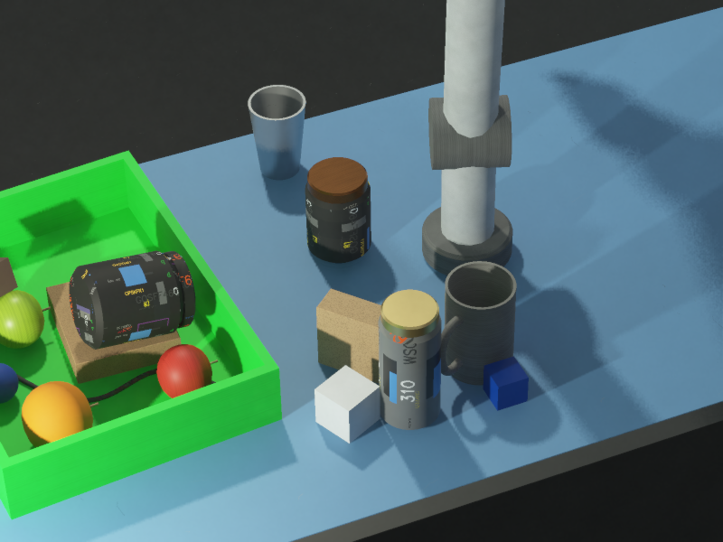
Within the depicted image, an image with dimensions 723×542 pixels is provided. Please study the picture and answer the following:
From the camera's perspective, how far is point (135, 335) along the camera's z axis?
2.322 metres

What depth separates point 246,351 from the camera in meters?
2.328

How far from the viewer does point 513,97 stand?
272.9 centimetres

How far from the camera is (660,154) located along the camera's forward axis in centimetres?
264.3

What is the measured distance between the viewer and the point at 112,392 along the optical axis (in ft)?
7.706

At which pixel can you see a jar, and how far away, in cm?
(409, 359), 223.7 cm

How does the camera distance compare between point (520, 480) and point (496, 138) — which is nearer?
point (520, 480)

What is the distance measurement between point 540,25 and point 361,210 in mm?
1764

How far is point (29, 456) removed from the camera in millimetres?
2190

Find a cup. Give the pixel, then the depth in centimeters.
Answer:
[277, 129], 255.6 centimeters

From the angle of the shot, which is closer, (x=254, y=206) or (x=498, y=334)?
(x=498, y=334)

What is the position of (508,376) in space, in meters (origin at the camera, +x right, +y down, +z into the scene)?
(0.153, 0.110, 2.320)

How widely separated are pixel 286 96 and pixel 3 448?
61.1 cm

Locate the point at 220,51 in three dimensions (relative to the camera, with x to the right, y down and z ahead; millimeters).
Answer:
(-260, -403, 4102)

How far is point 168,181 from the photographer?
2.619m

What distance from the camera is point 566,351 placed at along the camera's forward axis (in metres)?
2.396

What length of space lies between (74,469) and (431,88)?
76.5 centimetres

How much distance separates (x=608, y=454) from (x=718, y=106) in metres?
0.908

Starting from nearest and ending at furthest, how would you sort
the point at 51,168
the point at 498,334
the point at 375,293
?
the point at 498,334 < the point at 375,293 < the point at 51,168
